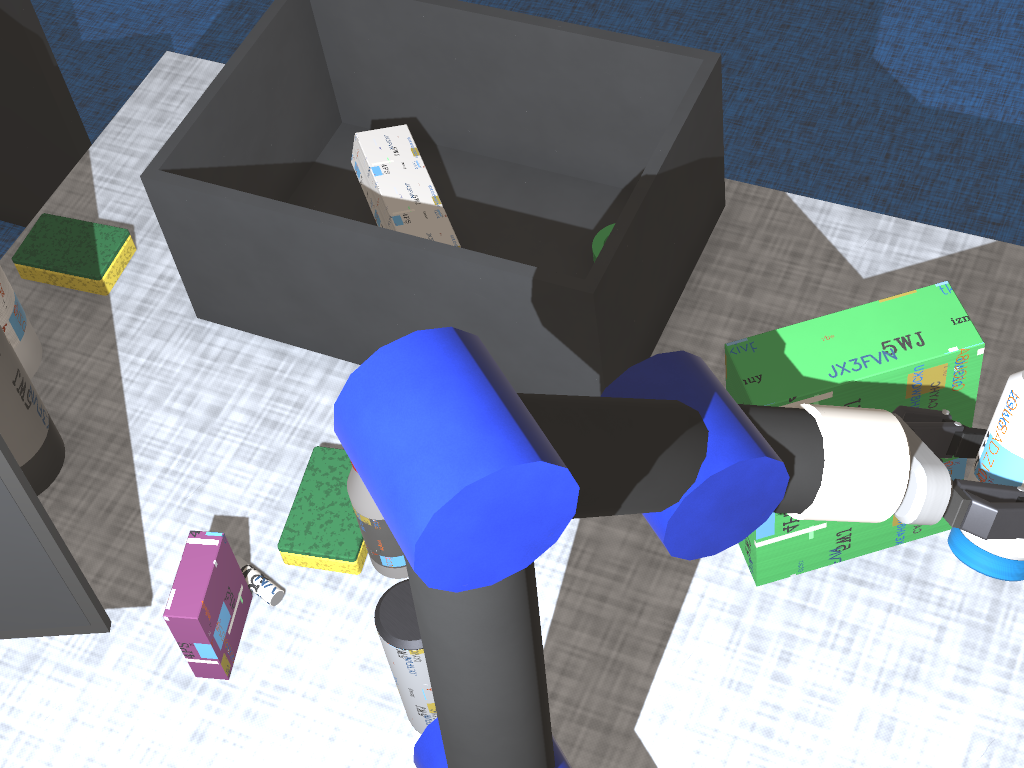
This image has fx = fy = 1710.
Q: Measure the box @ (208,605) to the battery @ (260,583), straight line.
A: 0.08 m
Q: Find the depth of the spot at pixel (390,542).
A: 1.23 m
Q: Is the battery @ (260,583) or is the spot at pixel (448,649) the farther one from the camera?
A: the battery @ (260,583)
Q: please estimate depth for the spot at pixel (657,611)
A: 1.23 m
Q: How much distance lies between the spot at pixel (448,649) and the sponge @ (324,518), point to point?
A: 0.47 m
